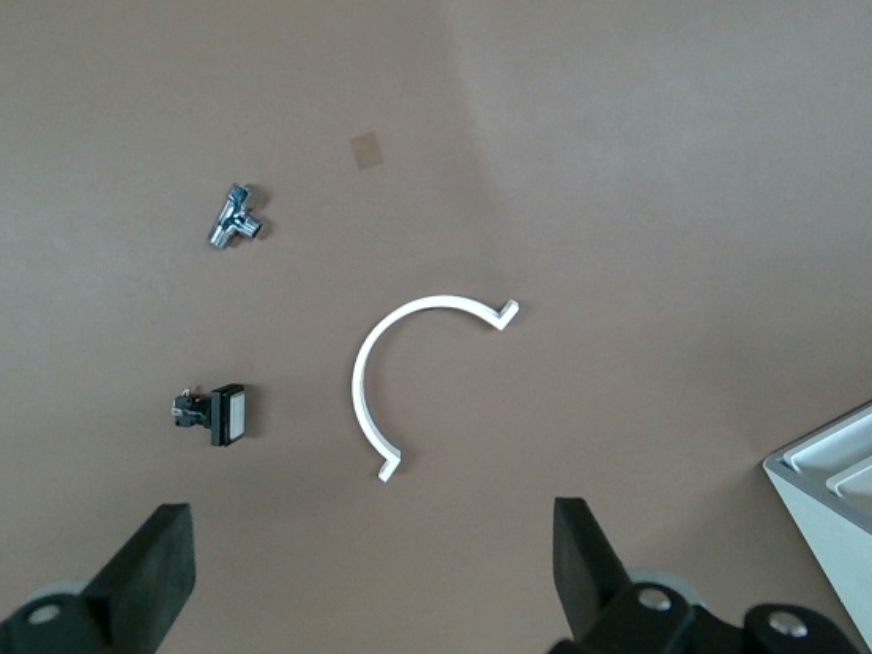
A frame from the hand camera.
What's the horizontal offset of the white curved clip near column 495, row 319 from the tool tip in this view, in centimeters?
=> right: 8.1cm
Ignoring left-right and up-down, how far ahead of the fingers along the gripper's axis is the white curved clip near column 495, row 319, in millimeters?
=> 376mm
